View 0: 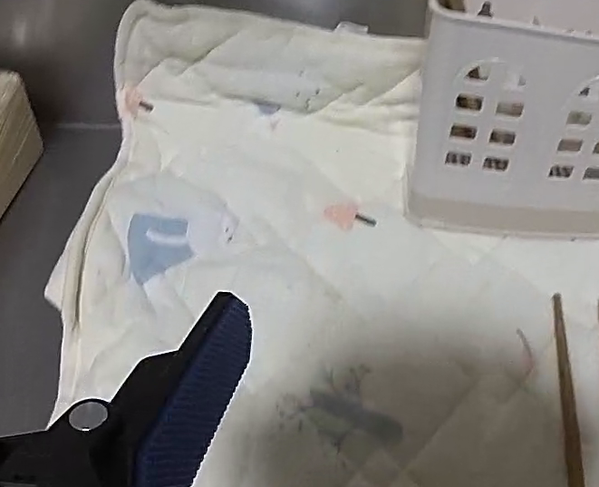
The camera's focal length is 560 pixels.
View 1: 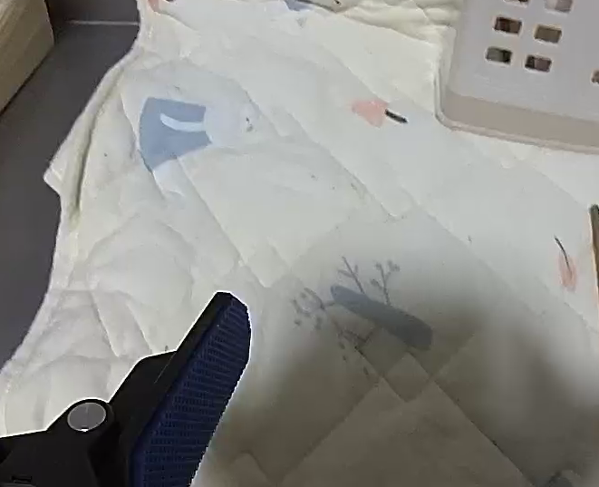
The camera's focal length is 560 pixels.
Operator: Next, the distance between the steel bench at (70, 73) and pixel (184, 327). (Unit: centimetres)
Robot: 22.8cm or so.
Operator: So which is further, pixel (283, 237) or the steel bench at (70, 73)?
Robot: I think the steel bench at (70, 73).
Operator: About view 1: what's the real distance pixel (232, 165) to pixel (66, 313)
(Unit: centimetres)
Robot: I get 11.5cm.
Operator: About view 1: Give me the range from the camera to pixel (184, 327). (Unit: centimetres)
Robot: 23.0cm, roughly.
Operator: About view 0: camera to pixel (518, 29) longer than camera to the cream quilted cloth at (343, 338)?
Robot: no
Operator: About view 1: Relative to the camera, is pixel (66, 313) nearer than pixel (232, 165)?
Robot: yes
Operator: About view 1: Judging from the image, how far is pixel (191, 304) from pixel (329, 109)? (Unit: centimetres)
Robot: approx 14.5cm
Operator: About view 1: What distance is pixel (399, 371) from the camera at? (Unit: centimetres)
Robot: Estimated at 22.0cm.
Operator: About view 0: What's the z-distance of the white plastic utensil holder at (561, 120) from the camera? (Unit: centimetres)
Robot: Roughly 26.9cm.
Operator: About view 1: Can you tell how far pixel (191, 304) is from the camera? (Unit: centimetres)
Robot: 23.8cm from the camera.
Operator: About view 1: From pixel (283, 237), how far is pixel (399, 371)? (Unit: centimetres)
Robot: Looks like 8.3cm.
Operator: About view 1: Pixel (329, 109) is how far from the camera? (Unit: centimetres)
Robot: Close to 31.8cm.
